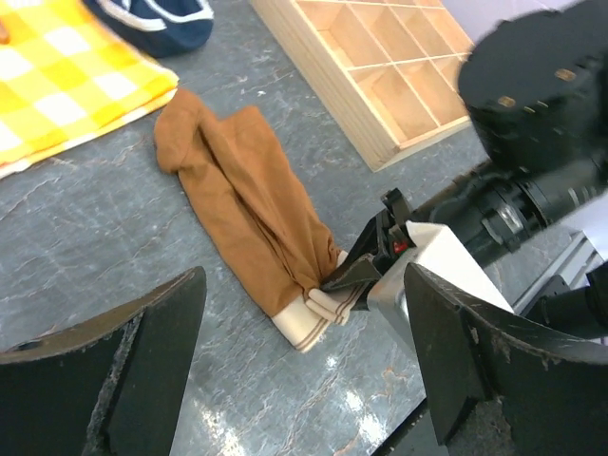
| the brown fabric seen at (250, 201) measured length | 20.1 centimetres. |
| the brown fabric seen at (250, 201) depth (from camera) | 30.4 centimetres. |
